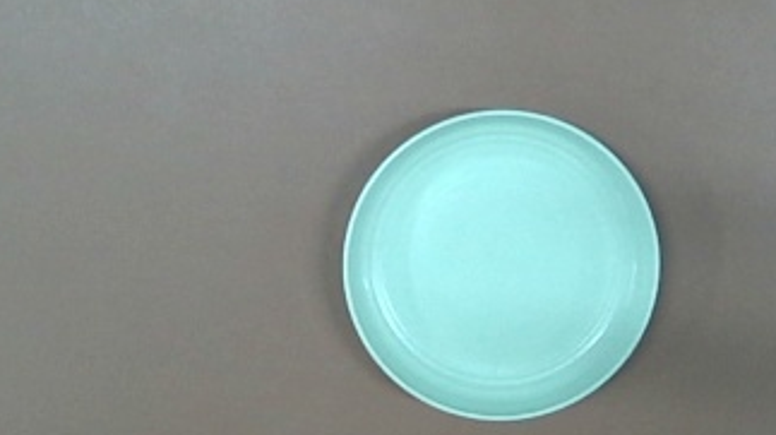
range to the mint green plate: 61 cm.
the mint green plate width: 20 cm.
